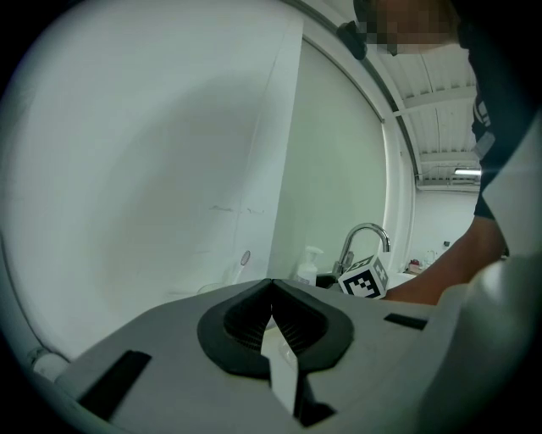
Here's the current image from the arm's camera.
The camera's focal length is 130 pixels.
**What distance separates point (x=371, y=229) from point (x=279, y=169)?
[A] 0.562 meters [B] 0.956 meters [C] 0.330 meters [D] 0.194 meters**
C

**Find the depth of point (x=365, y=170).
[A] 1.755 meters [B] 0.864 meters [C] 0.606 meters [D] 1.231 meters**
B

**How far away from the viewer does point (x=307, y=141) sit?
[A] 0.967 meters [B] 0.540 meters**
B

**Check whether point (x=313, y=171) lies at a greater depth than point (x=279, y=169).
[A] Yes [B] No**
A

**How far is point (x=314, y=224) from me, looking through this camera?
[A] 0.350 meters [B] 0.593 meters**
B

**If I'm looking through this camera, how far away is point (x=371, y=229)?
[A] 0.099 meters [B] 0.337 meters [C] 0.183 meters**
B

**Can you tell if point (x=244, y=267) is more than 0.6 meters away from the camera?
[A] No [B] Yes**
A

